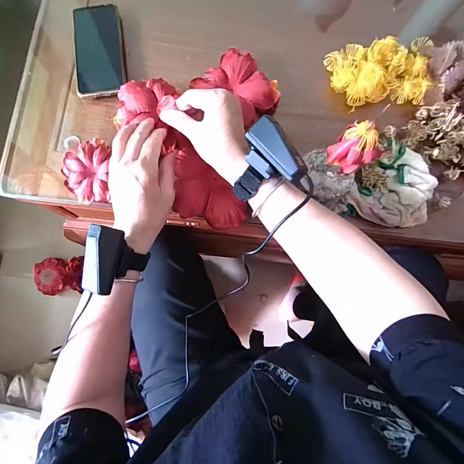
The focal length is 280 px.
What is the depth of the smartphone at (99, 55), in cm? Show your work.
Edges: (97, 5), (103, 96)
True span parallel to the image plane ≈ 14.5 cm
Span in pixels = sqrt((103 - 97)^2 + (96 - 5)^2) = 91 px
Depth = focal length * true span / span in pixels = 280 * 14.5 / 91 = 44.6 cm
